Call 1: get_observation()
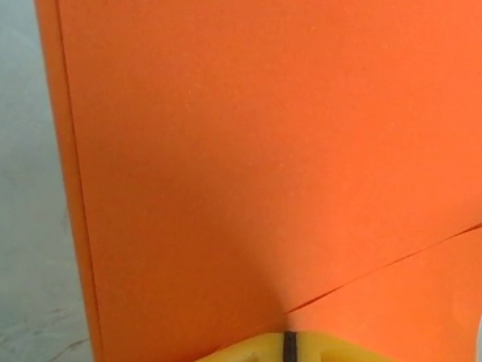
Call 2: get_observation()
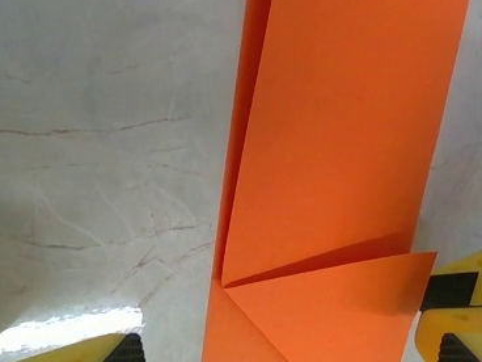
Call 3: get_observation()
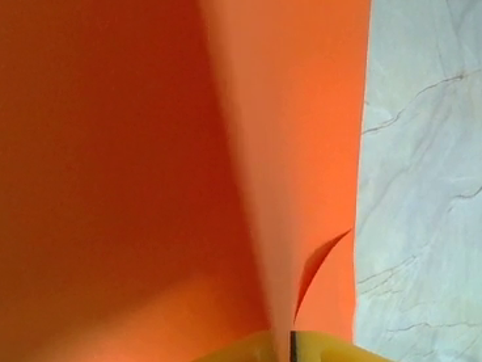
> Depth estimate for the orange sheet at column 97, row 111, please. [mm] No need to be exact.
88 mm.
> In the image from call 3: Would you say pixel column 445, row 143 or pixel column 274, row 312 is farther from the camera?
Pixel column 445, row 143.
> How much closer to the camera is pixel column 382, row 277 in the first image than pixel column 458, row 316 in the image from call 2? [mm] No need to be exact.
58 mm.
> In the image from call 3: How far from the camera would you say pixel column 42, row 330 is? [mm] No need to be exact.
93 mm.
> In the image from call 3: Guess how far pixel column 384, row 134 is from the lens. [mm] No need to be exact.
143 mm.
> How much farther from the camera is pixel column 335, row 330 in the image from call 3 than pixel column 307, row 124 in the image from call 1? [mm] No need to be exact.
67 mm.
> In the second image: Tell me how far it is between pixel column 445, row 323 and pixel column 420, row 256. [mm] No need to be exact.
29 mm.
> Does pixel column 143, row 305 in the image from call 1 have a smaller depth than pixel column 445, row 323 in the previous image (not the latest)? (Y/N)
Y.
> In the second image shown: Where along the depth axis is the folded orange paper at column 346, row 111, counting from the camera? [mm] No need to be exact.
152 mm.
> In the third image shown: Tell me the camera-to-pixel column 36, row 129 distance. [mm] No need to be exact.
83 mm.
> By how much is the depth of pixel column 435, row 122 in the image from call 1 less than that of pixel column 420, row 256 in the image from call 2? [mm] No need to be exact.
83 mm.
